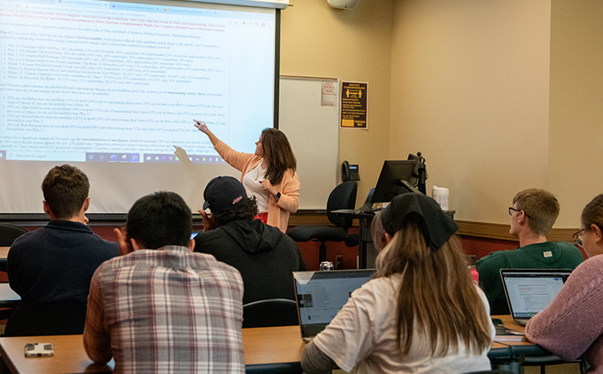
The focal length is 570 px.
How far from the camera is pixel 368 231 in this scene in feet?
14.7

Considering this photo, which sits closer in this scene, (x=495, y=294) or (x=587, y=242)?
(x=587, y=242)

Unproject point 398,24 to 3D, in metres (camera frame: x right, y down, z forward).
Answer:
(0.98, -1.65, 5.82)

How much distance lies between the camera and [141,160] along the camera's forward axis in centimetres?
482

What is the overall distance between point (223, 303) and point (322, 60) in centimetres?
454

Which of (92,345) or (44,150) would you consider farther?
(44,150)

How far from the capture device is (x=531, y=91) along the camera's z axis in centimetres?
412

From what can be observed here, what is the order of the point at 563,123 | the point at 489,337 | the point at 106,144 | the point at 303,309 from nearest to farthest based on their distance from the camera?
the point at 489,337, the point at 303,309, the point at 563,123, the point at 106,144

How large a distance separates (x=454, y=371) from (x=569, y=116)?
314 cm

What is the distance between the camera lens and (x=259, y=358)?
1.63m

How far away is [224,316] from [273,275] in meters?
0.89

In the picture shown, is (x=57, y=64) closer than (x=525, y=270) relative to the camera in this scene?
No

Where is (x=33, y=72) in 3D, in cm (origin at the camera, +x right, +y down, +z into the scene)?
(-211, -90, 452)

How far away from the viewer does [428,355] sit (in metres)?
1.38

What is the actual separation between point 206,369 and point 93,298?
0.33 metres

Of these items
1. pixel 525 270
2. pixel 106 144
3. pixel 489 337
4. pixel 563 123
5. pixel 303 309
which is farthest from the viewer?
pixel 106 144

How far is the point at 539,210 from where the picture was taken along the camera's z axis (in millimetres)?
2568

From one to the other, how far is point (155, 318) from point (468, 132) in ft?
12.9

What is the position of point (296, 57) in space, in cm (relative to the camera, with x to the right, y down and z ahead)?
(-5, -126, 557)

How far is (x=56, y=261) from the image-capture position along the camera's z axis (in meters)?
2.07

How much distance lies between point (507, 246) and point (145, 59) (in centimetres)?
326

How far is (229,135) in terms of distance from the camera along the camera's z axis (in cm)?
500

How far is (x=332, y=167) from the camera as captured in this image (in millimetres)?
5715
